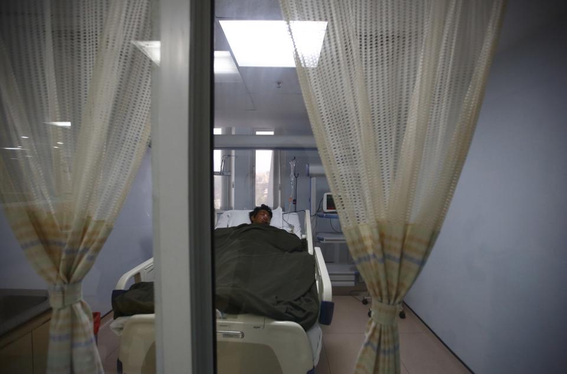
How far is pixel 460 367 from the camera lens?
139 cm

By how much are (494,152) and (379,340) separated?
3.72 ft

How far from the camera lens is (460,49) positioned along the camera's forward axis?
64 centimetres

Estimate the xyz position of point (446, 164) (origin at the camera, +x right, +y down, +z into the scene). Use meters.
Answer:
(0.43, -0.06, 0.64)

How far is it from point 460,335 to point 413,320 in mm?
329

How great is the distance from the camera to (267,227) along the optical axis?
2291 millimetres

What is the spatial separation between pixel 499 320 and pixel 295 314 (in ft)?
3.41

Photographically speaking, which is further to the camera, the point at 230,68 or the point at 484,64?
the point at 230,68

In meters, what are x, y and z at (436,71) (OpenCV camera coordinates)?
(0.40, -0.30, 0.63)

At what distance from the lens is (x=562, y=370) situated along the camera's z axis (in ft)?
3.21

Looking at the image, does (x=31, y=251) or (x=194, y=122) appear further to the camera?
(x=31, y=251)

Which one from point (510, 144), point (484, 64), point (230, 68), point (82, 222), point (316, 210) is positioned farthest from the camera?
point (316, 210)

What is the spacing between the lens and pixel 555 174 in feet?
3.26

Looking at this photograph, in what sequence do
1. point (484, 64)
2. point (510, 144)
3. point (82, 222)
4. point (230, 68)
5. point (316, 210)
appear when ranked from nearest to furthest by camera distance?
point (484, 64)
point (82, 222)
point (510, 144)
point (230, 68)
point (316, 210)

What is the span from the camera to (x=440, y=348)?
1496mm

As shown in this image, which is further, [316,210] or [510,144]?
[316,210]

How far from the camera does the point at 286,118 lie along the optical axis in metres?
2.16

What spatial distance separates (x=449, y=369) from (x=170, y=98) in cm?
196

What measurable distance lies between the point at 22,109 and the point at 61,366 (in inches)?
34.1

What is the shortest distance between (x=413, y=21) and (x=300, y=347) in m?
1.31

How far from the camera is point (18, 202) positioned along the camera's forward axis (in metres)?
0.82

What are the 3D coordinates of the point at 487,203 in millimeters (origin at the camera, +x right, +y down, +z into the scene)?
(1059, 84, 1251)

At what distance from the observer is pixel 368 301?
768mm
